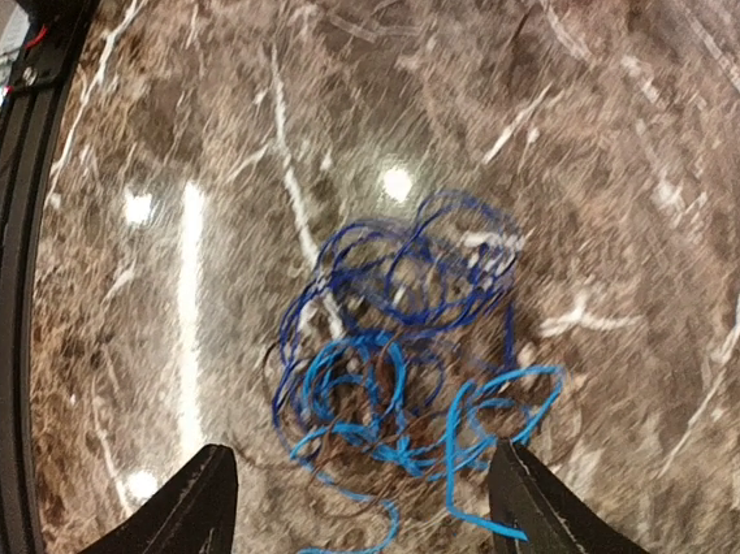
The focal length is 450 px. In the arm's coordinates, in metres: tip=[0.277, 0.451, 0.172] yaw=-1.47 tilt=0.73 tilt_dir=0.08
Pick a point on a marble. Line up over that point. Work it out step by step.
Marble: at (282, 85)
Where the gripper would land: (358, 412)
Offset right in the picture ≈ -0.053 m
Offset up in the picture ≈ 0.212 m
Picture right, in the arm's axes = (cos(yaw), sin(yaw)) = (cos(-1.47), sin(-1.47)) = (0.101, -0.995)
Picture up, in the arm's axes = (-sin(yaw), cos(yaw)) = (0.995, 0.101)
Move = offset right * picture right + offset up * picture up = -0.053 * (0.101, -0.995) + 0.212 * (0.995, 0.101) = (0.206, 0.074) m
Target = tip + move = (0.277, 0.451) + (0.206, 0.074) = (0.483, 0.525) m
Length of the move = sqrt(0.206^2 + 0.074^2) = 0.219 m
Lined up before moving (within 0.02 m)? 0.219 >= 0.02, so no
